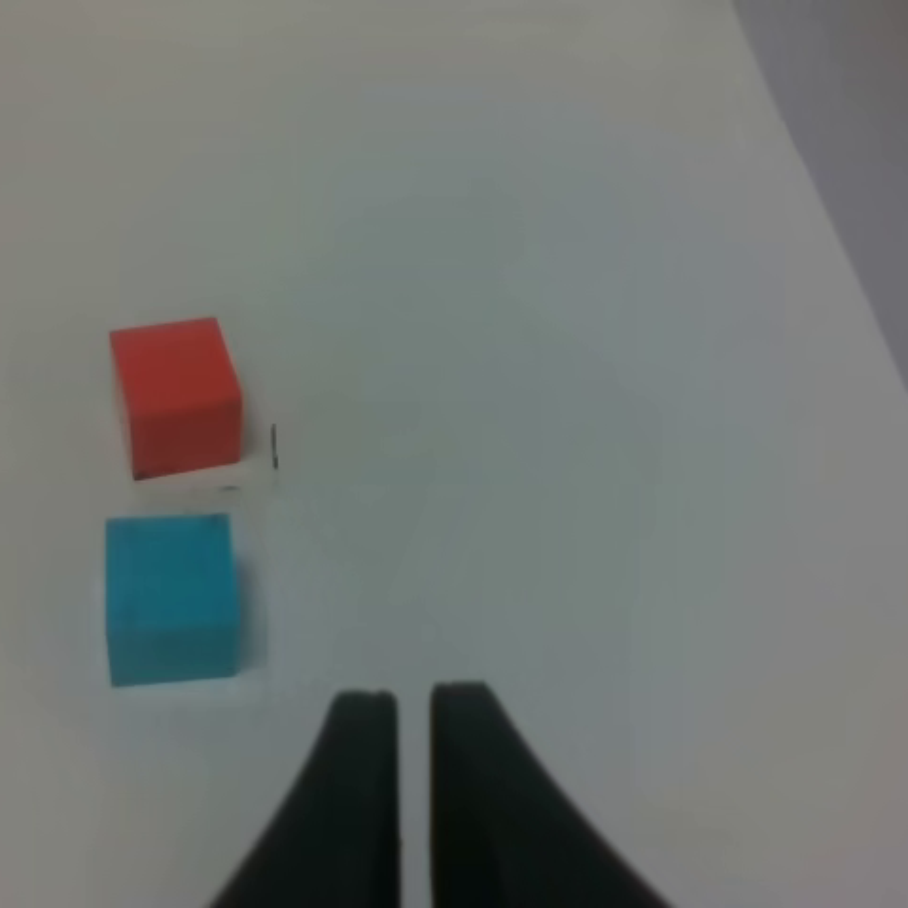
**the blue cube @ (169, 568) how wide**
Probably around 40 millimeters.

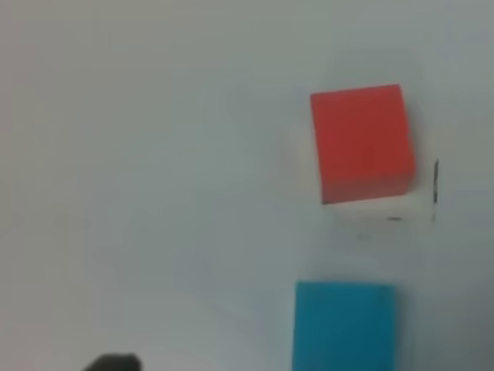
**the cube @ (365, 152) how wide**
Probably around 39 millimeters.

